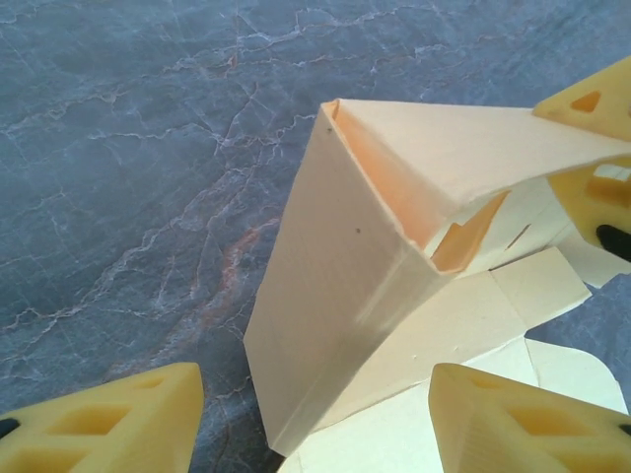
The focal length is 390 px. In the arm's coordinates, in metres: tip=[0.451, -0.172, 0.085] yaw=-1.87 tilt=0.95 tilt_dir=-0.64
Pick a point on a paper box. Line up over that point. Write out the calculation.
Paper box: pixel (335, 297)
Where the gripper would land: (242, 392)
Error right in the picture ≈ -0.005 m (measured parallel to the ground, though from here the point appears right of the landing spot)
Error up in the picture ≈ 0.015 m
Picture right, in the arm's axes = (cos(yaw), sin(yaw)) = (cos(-1.87), sin(-1.87)) = (-0.295, -0.956)
Picture up, in the arm's axes = (-sin(yaw), cos(yaw)) = (0.956, -0.295)
Move = error right × picture right + error up × picture up = -0.005 × (-0.295, -0.956) + 0.015 × (0.956, -0.295) = (0.016, 0.000) m
Goal = tip + move = (0.451, -0.172) + (0.016, 0.000) = (0.467, -0.172) m
Length of the move = √(0.016² + 0.000²) = 0.016 m
Already lined up (within 0.02 m)? 0.016 < 0.02, so yes
